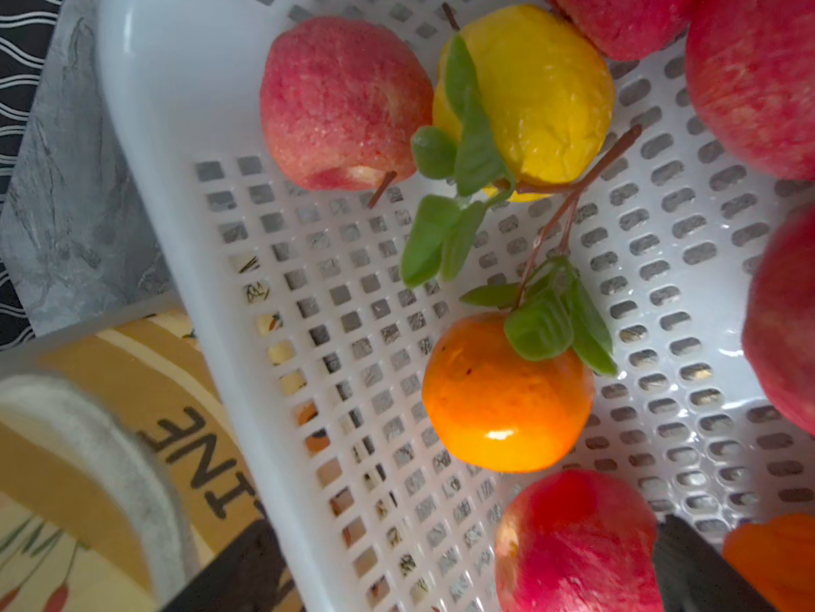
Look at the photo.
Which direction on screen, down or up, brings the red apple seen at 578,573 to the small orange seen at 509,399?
up
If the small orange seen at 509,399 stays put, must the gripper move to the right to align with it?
yes
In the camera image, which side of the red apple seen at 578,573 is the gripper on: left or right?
left
